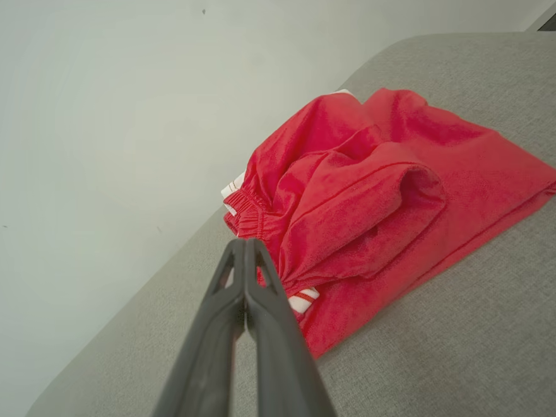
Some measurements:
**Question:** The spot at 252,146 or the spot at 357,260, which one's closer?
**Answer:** the spot at 357,260

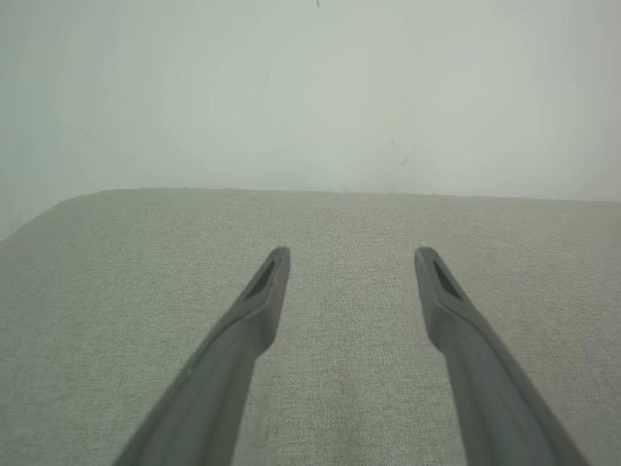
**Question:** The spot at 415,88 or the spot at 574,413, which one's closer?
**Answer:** the spot at 574,413

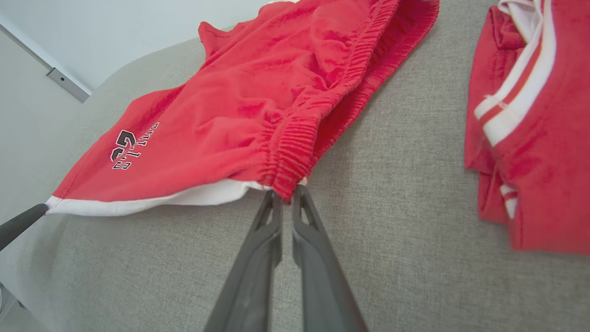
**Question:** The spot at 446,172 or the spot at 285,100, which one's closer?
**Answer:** the spot at 446,172

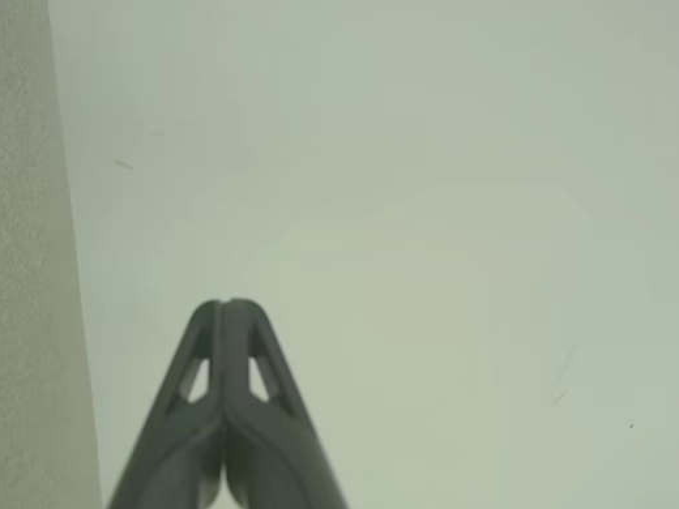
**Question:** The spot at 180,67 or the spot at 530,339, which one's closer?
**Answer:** the spot at 180,67

